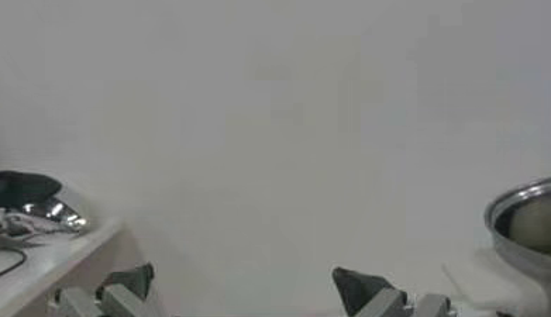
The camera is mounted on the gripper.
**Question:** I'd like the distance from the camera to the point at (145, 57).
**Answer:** Somewhere near 0.707m.

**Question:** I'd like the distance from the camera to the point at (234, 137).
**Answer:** Somewhere near 0.715m.

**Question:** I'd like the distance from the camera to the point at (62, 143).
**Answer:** Somewhere near 0.731m.

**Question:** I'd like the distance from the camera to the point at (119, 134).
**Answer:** Somewhere near 0.724m.

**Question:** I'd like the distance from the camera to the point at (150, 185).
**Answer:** Somewhere near 0.731m.

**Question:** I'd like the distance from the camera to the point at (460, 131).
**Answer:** Somewhere near 0.696m.

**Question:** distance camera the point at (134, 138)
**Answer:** Roughly 0.724m.

